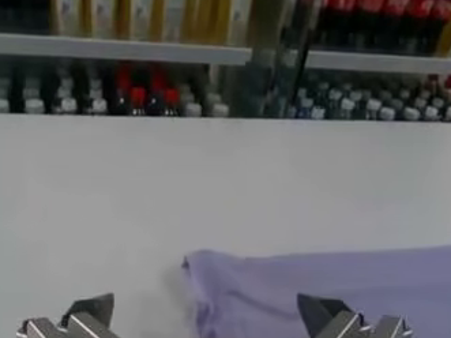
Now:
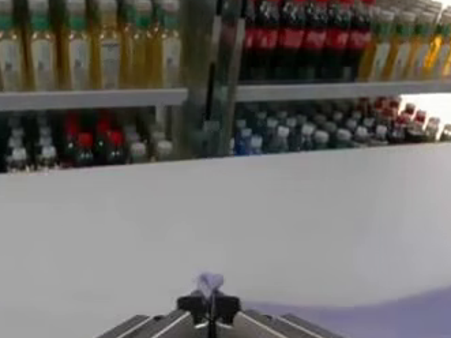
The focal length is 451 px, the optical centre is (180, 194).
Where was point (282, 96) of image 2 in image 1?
[351, 65]
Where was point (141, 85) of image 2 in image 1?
[202, 40]
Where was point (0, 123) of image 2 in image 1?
[49, 71]
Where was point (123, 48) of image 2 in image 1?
out of view
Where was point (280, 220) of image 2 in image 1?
[392, 194]
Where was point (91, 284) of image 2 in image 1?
[187, 249]
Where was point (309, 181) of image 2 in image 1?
[417, 155]
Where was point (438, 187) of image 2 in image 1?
out of view
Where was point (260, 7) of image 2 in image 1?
out of view
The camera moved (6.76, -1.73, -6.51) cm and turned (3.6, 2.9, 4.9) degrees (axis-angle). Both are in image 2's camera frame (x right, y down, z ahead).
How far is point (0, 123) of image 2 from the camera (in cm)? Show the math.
Same point in image 1: (49, 71)
Lens distortion: small
Corrected for the turn = (49, 71) rotated by (-3.6, -2.9, -4.9) degrees = (17, 112)
Shift in x = 17 − 0 = 17 px
Pixels from centre = 17 − 180 = -163 px
Depth = (focal length × move right − pixels from centre × move ahead) ÷ shift = (451 × 6.76 − (-163) × (-6.51)) ÷ 17 = (3048.76 − 1061.13) ÷ 17 = 1987.63 ÷ 17 = 116.9 cm
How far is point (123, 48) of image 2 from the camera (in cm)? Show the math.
Same point in image 1: out of view, so can't triangulate
Depth ≈ 103.1 cm
